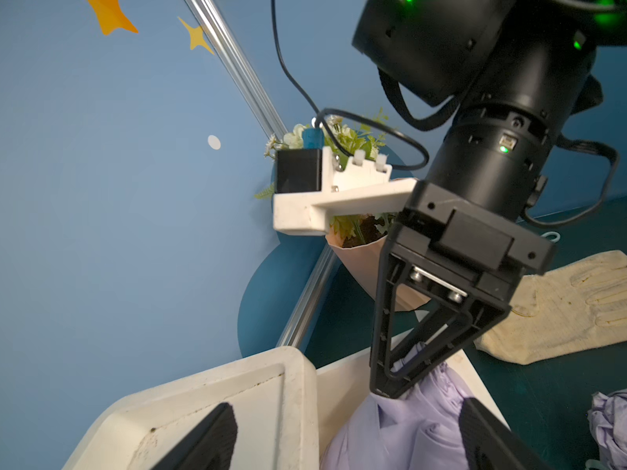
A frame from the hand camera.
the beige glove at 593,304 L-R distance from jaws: 13 in right.
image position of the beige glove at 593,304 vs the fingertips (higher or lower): Higher.
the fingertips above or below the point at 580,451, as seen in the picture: Above.
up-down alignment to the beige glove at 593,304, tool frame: 5 in down.
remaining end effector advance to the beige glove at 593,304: 9 in.
